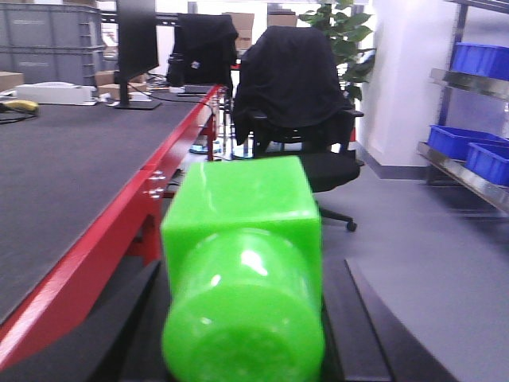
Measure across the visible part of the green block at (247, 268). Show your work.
Physical span ≈ 3.6 cm
Opposite edges: (167, 270), (321, 268)
Span in pixels = √((321 − 167)² + (270 − 268)²) = 154 px
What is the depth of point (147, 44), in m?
1.748
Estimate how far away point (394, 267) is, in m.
1.902
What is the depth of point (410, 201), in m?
2.585
